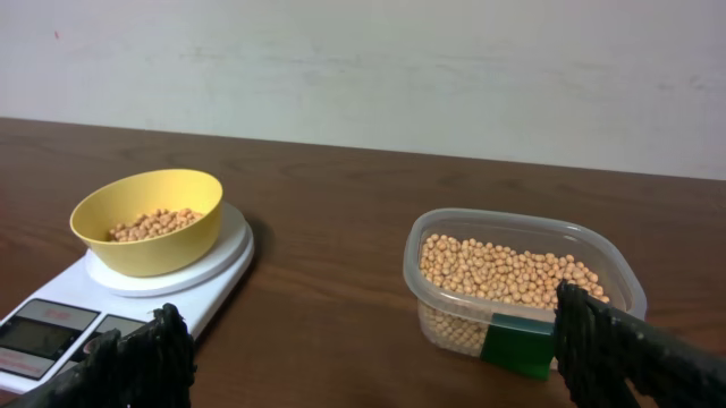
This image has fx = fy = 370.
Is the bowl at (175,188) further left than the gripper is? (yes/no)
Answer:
Yes
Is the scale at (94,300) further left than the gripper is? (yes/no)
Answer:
Yes
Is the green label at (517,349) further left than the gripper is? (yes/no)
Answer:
No
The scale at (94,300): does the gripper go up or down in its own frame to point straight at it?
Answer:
In gripper coordinates, the vertical direction toward the scale at (94,300) is down.
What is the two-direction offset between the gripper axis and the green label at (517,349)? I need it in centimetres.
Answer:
The gripper should go 10.8 cm to the right and 12.6 cm down.
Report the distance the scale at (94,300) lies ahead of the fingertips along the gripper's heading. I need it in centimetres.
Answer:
The scale at (94,300) is 16.6 cm ahead.
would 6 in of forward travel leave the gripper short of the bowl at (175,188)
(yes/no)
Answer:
Yes
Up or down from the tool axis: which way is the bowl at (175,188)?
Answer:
In gripper coordinates, the vertical direction toward the bowl at (175,188) is down.
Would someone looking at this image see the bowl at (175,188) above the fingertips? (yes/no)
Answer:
Yes.
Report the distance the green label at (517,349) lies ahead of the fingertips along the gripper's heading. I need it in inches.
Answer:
4.6 in.
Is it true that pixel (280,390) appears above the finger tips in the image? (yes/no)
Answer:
No.
